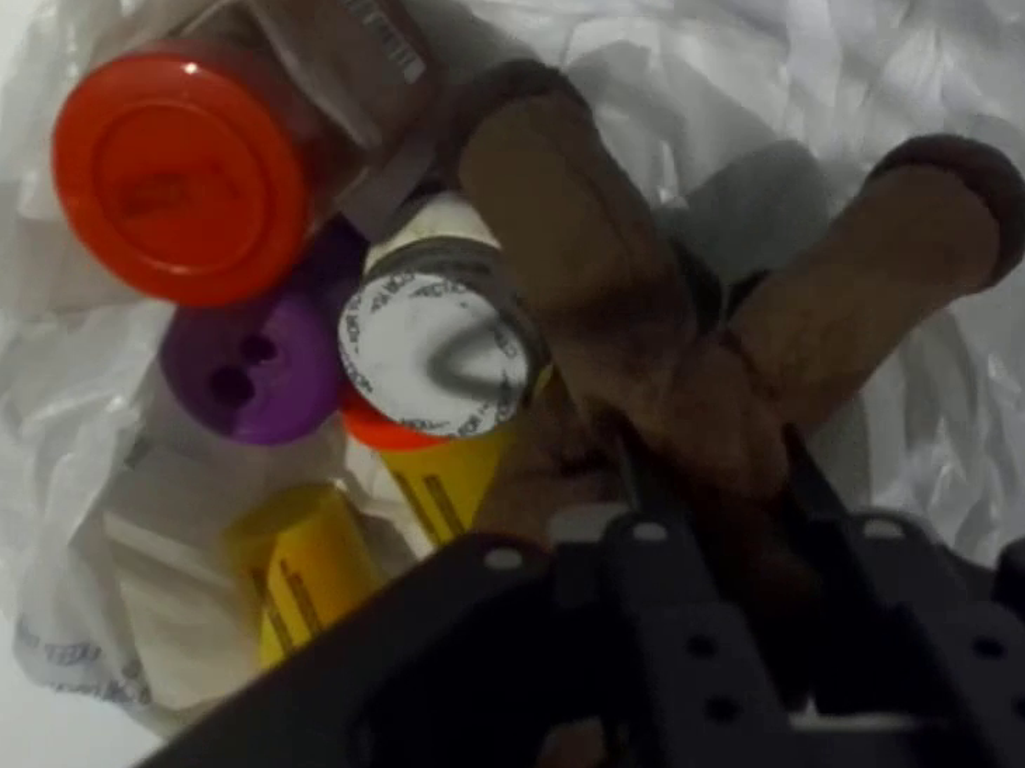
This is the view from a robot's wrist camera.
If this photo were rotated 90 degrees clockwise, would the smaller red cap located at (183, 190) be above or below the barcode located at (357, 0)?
Above

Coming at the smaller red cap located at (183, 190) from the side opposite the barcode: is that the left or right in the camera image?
Left

